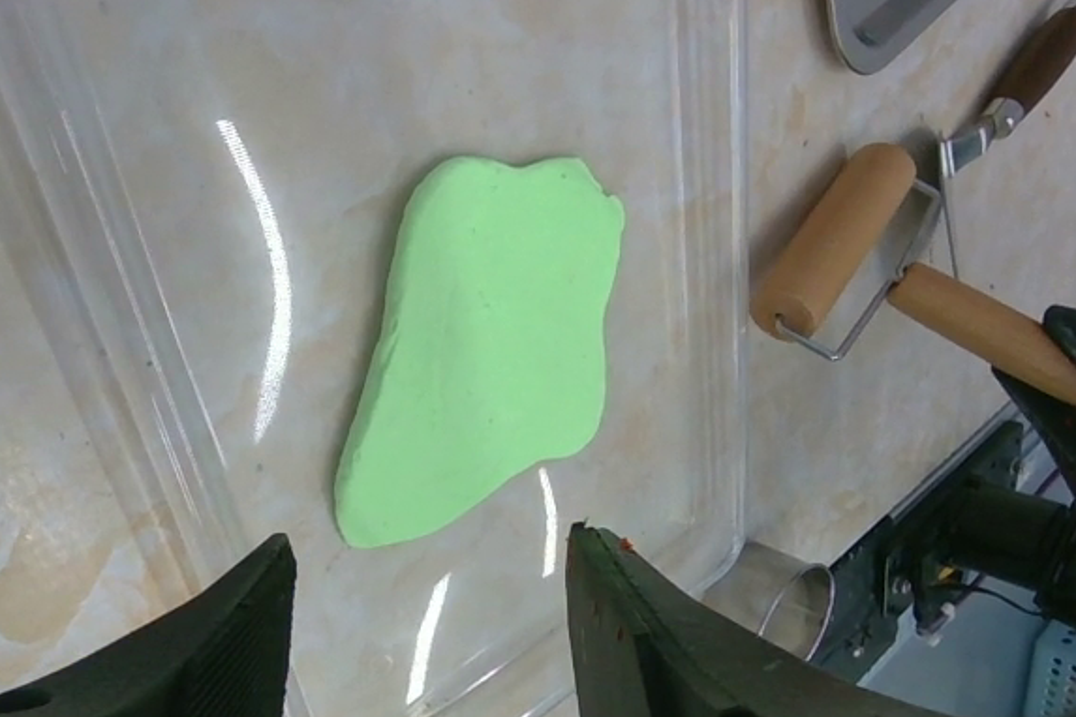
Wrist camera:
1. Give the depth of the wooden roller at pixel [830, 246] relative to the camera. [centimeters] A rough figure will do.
35 cm
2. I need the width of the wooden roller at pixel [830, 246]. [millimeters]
30 mm
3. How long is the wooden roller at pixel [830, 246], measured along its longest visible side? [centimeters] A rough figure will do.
11 cm
